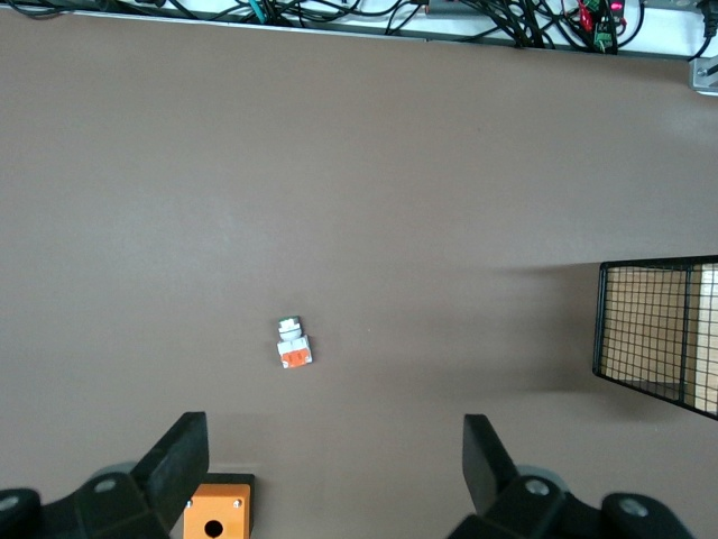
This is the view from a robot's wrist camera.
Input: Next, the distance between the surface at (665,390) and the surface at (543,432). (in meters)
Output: Around 0.171 meters
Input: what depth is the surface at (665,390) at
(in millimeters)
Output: Around 480 millimeters
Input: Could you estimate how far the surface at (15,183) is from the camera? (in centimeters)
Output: Around 56.3 centimeters
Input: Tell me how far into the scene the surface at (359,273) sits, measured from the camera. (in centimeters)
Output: Around 58.6 centimeters
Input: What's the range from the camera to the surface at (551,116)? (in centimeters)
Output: Around 60.0 centimeters
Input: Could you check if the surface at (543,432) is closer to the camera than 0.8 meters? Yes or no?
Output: Yes
